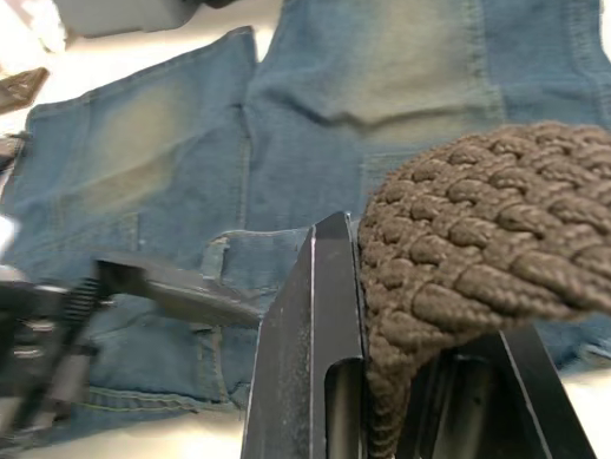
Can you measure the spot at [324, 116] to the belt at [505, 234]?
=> Somewhere around 28.7 cm.
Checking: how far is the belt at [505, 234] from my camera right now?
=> Somewhere near 5.8 cm.
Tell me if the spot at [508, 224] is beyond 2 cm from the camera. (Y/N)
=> Y.
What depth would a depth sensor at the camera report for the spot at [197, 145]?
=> About 37.2 cm.
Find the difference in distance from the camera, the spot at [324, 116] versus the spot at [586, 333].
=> By about 13.5 cm.
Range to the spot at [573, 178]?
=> It's 5.9 cm away.
